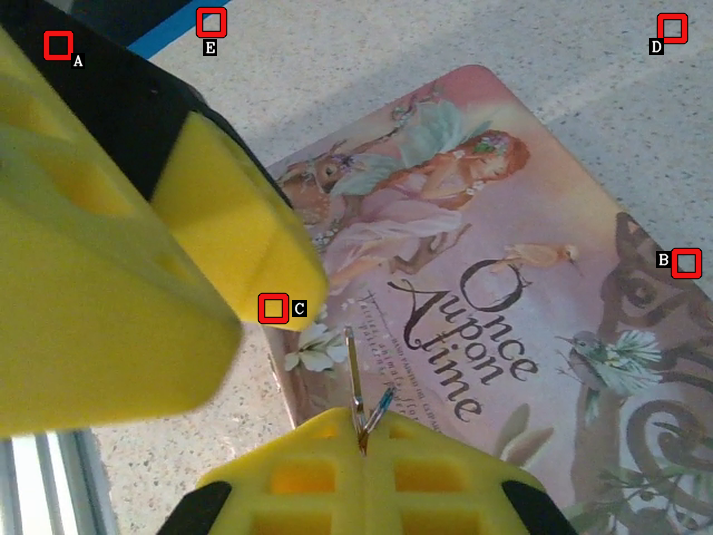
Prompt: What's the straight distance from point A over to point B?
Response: It comes to 12.3 in.

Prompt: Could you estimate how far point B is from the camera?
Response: I'd estimate 10.2 in.

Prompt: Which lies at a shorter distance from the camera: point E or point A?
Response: It's point A.

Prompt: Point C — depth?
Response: Point C sits about 4.5 in away.

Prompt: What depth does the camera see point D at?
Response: Approximately 13.2 in.

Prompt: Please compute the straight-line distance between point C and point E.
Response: Straight line: 21.5 in.

